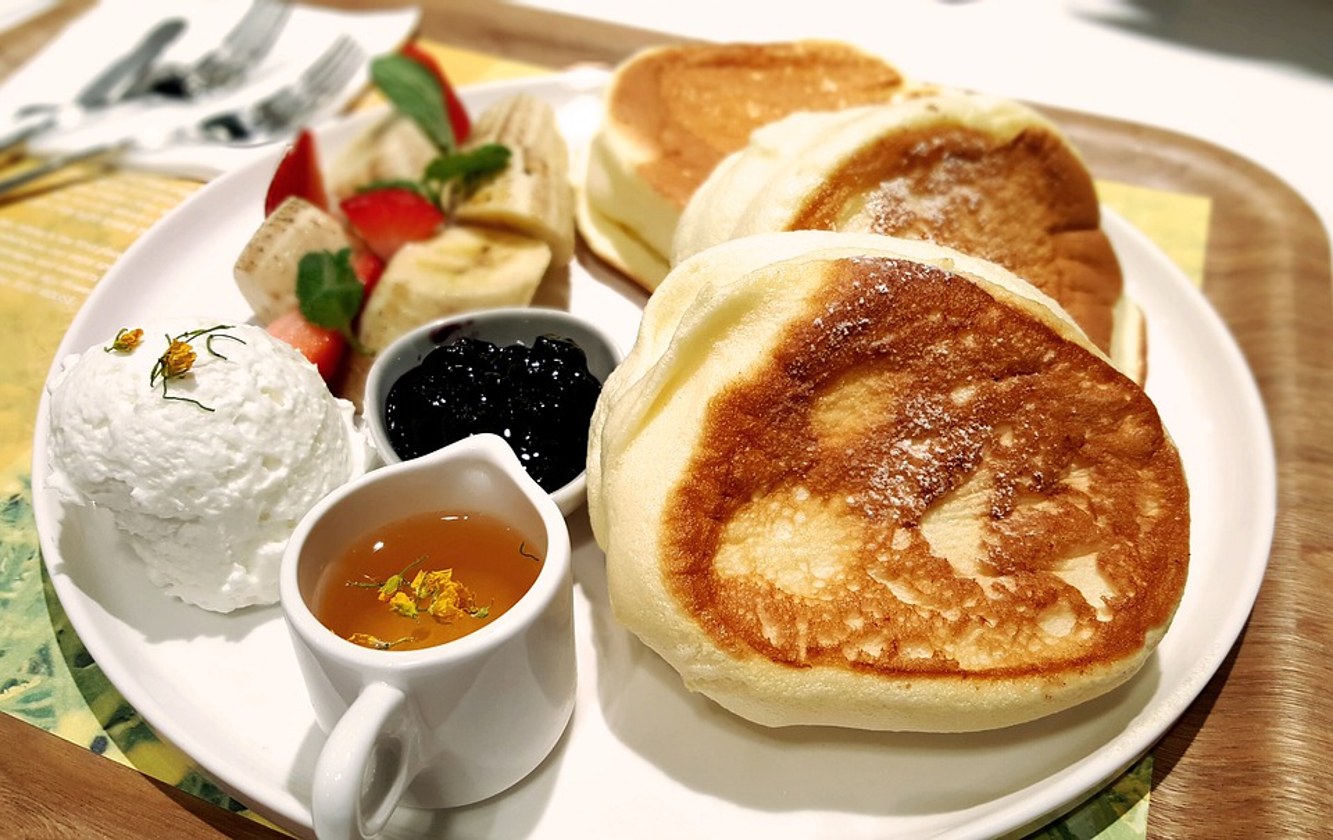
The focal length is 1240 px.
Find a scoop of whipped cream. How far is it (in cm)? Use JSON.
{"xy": [203, 453], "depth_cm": 22.5}
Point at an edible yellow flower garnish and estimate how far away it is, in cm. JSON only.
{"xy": [421, 600], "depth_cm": 20.8}
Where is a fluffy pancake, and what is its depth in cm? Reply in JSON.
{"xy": [883, 489], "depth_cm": 22.1}
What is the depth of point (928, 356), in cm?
22.5
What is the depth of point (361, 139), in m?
0.343
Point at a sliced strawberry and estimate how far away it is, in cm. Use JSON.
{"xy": [392, 218], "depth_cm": 30.7}
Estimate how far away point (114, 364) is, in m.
0.229
